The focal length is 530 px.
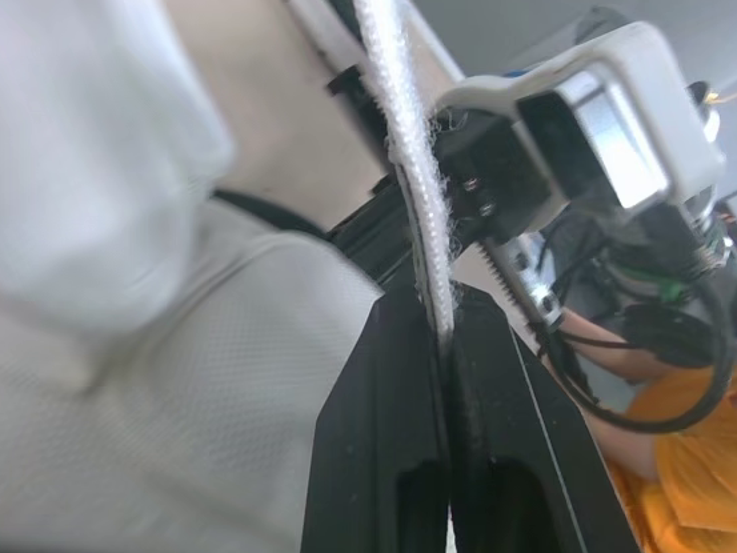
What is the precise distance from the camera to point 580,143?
13.6cm

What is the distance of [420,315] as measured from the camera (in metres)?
0.075

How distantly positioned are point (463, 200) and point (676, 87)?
68 mm

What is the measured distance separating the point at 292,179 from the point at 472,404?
212 mm

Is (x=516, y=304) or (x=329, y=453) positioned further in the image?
(x=516, y=304)

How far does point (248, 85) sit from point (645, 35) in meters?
0.200

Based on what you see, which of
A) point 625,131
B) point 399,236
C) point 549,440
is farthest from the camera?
point 399,236

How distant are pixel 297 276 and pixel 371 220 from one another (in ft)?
0.199

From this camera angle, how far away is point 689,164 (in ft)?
0.412

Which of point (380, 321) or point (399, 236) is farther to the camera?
point (399, 236)

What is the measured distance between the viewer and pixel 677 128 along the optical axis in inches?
4.90

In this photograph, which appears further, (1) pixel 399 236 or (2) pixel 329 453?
(1) pixel 399 236

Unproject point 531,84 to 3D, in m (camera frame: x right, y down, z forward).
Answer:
(0.048, -0.056, 0.153)

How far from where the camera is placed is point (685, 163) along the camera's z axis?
0.411 ft

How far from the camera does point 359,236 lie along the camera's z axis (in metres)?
0.173

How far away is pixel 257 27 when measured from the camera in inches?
12.37

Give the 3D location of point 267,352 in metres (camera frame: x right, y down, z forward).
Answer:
(-0.020, 0.015, 0.106)

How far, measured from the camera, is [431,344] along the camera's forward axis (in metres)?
0.070

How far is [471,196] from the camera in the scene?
173mm

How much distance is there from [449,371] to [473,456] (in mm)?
12

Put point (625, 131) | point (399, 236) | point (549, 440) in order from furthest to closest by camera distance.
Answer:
point (399, 236)
point (625, 131)
point (549, 440)

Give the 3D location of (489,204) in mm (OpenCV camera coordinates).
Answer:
(40, -24, 174)
